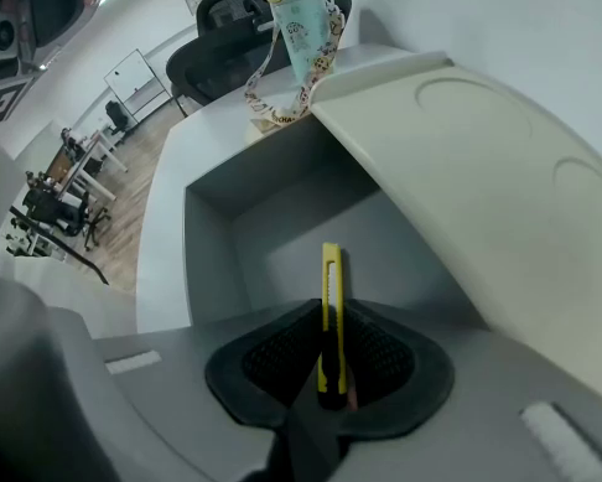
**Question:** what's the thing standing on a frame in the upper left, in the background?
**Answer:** it looks like a whiteboard on a stand.

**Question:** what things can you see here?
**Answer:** box cutter, open box, gripper, table, lanyard strap, office chairs, whiteboard

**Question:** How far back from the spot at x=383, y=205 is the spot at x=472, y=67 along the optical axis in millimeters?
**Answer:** 20

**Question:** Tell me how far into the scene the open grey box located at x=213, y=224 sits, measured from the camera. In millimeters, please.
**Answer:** 142

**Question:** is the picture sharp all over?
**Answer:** no, it's a bit soft overall and the dark shape in the bottom left corner is quite blurry.

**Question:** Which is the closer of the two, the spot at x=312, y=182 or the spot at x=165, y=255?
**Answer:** spot at x=312, y=182

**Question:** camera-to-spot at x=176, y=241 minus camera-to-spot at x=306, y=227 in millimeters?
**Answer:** 53

